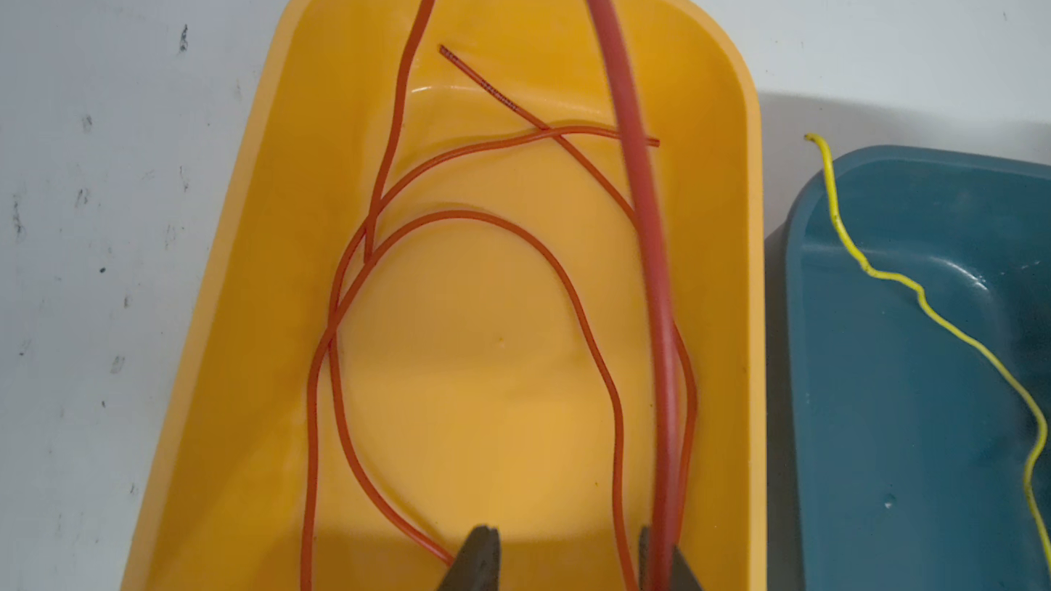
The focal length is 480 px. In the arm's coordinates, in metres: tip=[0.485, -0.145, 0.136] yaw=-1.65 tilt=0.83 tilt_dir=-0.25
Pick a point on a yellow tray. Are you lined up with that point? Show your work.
Yellow tray: pixel (477, 404)
Spot straight below the gripper: (499, 506)
Error right in the picture ≈ -0.011 m
Error up in the picture ≈ 0.038 m
Picture right, in the arm's axes = (cos(yaw), sin(yaw)) = (cos(-1.65), sin(-1.65)) = (-0.079, -0.997)
Picture up, in the arm's axes = (-sin(yaw), cos(yaw)) = (0.997, -0.079)
Move = error right * picture right + error up * picture up = -0.011 * (-0.079, -0.997) + 0.038 * (0.997, -0.079) = (0.039, 0.008) m
Target = tip + move = (0.485, -0.145) + (0.039, 0.008) = (0.524, -0.137) m
Distance to move = sqrt(0.039^2 + 0.008^2) = 0.040 m
Lined up (within 0.02 m)? 0.040 >= 0.02, so no
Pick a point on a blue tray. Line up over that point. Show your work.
Blue tray: pixel (1038, 261)
Spot straight below the gripper: (499, 506)
Error right in the picture ≈ 0.253 m
Error up in the picture ≈ 0.102 m
Picture right, in the arm's axes = (cos(yaw), sin(yaw)) = (cos(-1.65), sin(-1.65)) = (-0.079, -0.997)
Picture up, in the arm's axes = (-sin(yaw), cos(yaw)) = (0.997, -0.079)
Move = error right * picture right + error up * picture up = 0.253 * (-0.079, -0.997) + 0.102 * (0.997, -0.079) = (0.082, -0.260) m
Target = tip + move = (0.485, -0.145) + (0.082, -0.260) = (0.567, -0.405) m
Distance to move = sqrt(0.082^2 + (-0.260)^2) = 0.273 m
Lined up before the move (within 0.02 m)? 0.273 >= 0.02, so no
